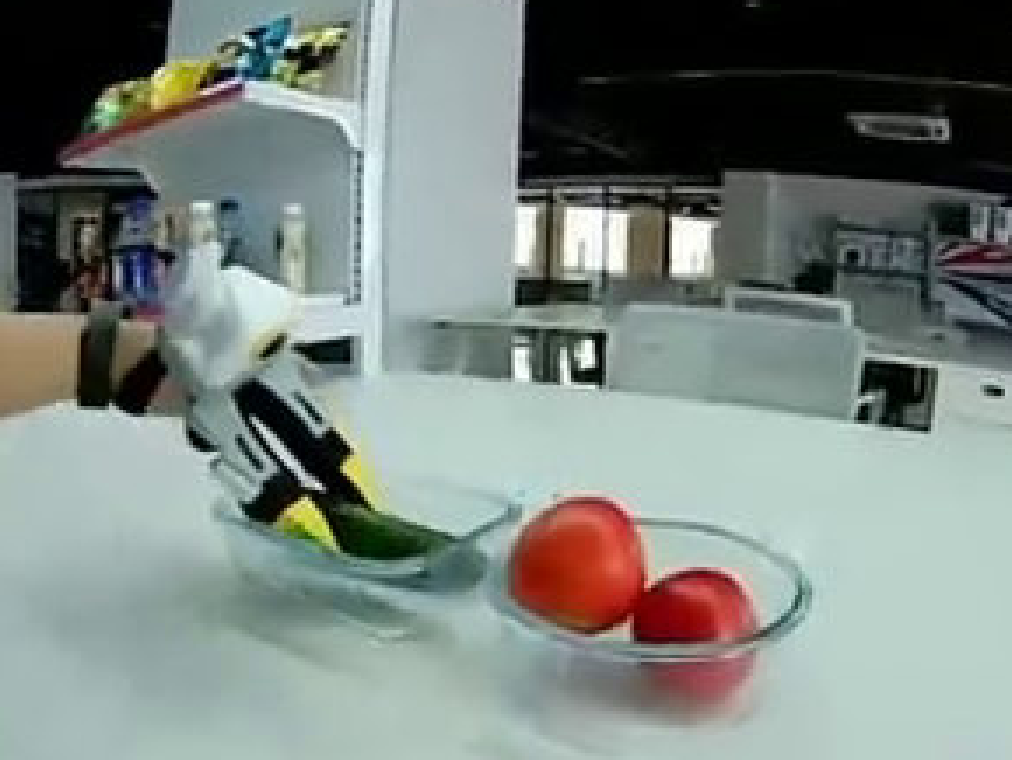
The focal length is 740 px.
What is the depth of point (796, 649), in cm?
42.3
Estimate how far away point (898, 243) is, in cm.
661.0
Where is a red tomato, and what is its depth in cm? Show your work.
Location: (576, 562)
Opposite edges: (509, 565), (642, 565)
Span in pixels = 642 - 509 = 133 px
Physical span ≈ 6.7 cm
Depth = focal length × physical span / span in pixels = 740 × 6.7 / 133 = 37.3 cm
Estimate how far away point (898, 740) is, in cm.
32.9
